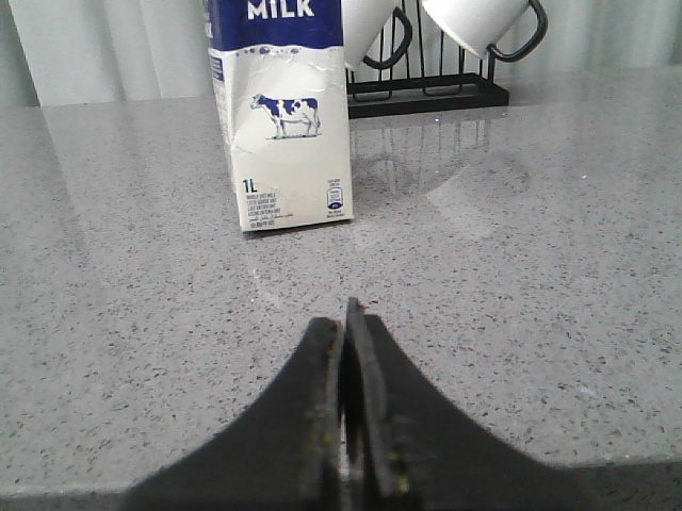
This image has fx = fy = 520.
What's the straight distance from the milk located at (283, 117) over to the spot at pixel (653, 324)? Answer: The spot at pixel (653, 324) lies at a distance from the milk located at (283, 117) of about 21.5 centimetres.
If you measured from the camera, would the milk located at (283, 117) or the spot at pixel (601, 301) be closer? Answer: Comparing how far the milk located at (283, 117) and the spot at pixel (601, 301) are from the camera, the nearer is the spot at pixel (601, 301).
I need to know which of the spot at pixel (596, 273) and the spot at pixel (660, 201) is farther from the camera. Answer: Between the spot at pixel (596, 273) and the spot at pixel (660, 201), the greater distance from the camera belongs to the spot at pixel (660, 201).
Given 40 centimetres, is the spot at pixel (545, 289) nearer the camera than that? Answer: yes
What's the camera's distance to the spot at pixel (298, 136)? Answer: The estimated depth of the spot at pixel (298, 136) from the camera is 31.1 centimetres.
